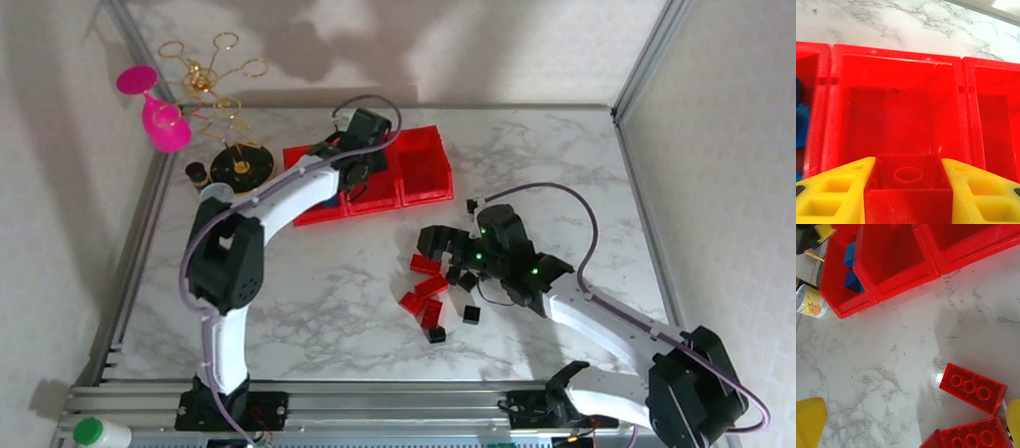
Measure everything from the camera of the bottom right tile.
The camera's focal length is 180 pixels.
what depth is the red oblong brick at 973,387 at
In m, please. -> 0.189 meters.
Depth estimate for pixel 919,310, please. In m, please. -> 0.290 meters.
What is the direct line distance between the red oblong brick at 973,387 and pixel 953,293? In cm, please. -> 13.3 centimeters.
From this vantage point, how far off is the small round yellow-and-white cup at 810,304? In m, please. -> 0.476 meters.
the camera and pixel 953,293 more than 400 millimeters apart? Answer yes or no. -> No.
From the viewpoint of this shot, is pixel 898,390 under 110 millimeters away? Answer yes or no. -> No.
